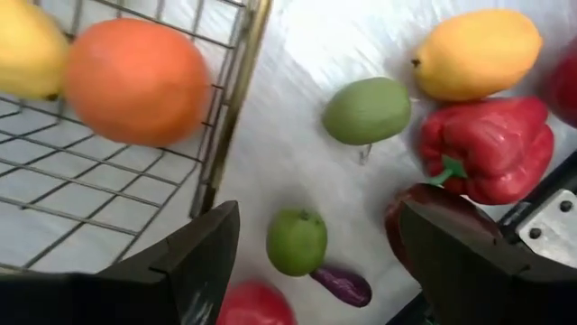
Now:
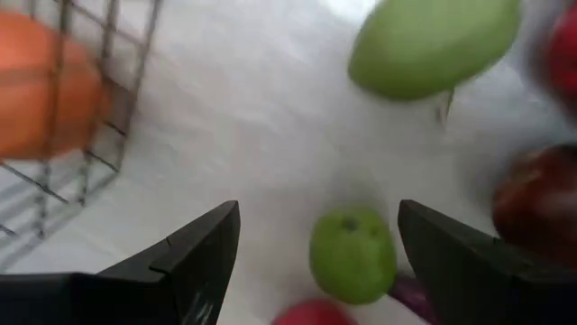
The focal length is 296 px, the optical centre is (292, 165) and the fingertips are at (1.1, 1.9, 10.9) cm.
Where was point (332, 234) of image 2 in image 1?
[292, 220]
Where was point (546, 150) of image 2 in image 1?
[414, 184]
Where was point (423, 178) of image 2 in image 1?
[345, 194]
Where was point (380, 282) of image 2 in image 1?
[317, 258]
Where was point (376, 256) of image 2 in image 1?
[316, 240]
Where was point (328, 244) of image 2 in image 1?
[287, 227]
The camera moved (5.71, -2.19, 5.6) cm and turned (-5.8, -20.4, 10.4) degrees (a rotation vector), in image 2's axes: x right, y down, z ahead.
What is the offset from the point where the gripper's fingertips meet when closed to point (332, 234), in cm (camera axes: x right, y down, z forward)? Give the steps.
Same point in image 1: (292, 220)
Lens distortion: small
Without the rotation = (292, 220) rotated by (5.8, 20.4, -10.4) degrees = (409, 181)
Disparity in x = 409 - 332 = 77 px
Pixels from centre = 409 - 292 = 117 px
Depth = (focal length * move right - pixels from centre * move ahead) / disparity = (296 * 5.71 - 117 * 5.6) / 77 = (1690.16 - 655.2) / 77 = 1034.96 / 77 = 13.4 cm
Right of the camera = (x - centre x) * depth / focal length = (332 - 292) * 13.4 / 296 = 1.8 cm
Down from the camera = (y - centre y) * depth / focal length = (234 - 165) * 13.4 / 296 = 3.1 cm
Offset = (right, down, depth) - fingertips = (1.8, 3.1, 13.4) - (1.1, 1.9, 10.9) = (0.7, 1.2, 2.5) cm
Would closing now pinch that exact spot? no
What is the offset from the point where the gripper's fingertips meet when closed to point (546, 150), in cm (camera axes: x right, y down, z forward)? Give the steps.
Same point in image 1: (414, 184)
Lens distortion: small
Without the rotation = (414, 184) rotated by (5.8, 20.4, -10.4) degrees = (565, 115)
Disparity in y = 115 - 150 = -35 px
Pixels from centre = 115 - 165 = -50 px
Depth = (focal length * move down - pixels from centre * move ahead) / disparity = (296 * (-2.19) - (-50) * 5.6) / (-35) = (-648.24 - (-280)) / (-35) = -368.24 / (-35) = 10.5 cm
Right of the camera = (x - centre x) * depth / focal length = (546 - 292) * 10.5 / 296 = 9.0 cm
Down from the camera = (y - centre y) * depth / focal length = (150 - 165) * 10.5 / 296 = -0.5 cm
Offset = (right, down, depth) - fingertips = (9.0, -0.5, 10.5) - (1.1, 1.9, 10.9) = (7.9, -2.4, -0.4) cm
Would closing now pinch that exact spot? no
